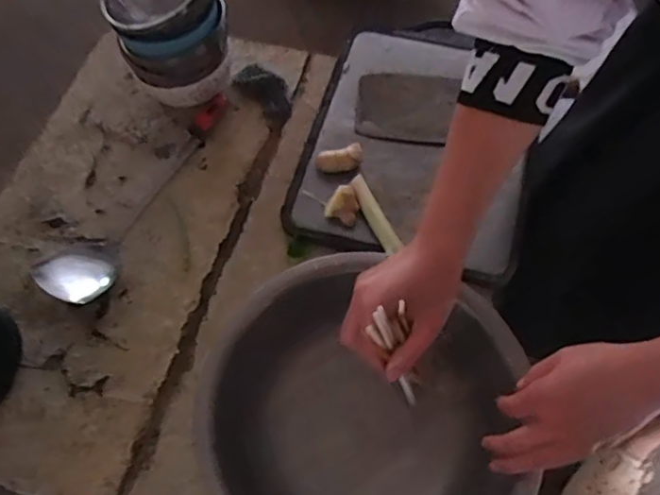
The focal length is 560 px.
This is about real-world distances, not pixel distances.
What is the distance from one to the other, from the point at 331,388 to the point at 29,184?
517mm

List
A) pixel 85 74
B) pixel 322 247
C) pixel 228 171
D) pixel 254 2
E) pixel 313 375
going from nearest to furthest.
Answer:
1. pixel 313 375
2. pixel 322 247
3. pixel 228 171
4. pixel 85 74
5. pixel 254 2

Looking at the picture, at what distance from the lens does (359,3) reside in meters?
1.698

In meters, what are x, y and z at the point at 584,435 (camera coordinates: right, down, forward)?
(0.212, 0.156, 0.469)

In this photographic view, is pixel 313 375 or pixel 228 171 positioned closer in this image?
pixel 313 375

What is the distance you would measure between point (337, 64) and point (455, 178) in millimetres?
465

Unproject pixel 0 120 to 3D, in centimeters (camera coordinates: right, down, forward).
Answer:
(-107.6, -41.5, 183.2)

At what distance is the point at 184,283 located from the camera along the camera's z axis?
2.333 ft

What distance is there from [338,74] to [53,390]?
574 mm

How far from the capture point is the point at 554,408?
47.3 centimetres

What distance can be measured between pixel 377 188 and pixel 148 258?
31.4 centimetres

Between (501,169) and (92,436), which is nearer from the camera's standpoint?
(501,169)

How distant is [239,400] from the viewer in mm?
572

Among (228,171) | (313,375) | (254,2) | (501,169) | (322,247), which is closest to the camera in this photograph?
(501,169)

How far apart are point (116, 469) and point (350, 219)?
0.397m

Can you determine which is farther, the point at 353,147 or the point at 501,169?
the point at 353,147

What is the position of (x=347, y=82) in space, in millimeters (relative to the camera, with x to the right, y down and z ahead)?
(27, -244, 833)

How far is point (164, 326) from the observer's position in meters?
0.689

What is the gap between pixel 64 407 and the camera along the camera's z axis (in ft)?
2.133

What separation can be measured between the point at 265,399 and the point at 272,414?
17 millimetres

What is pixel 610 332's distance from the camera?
652 mm

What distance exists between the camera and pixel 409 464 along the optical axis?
58.7 centimetres

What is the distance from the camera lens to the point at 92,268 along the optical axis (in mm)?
689
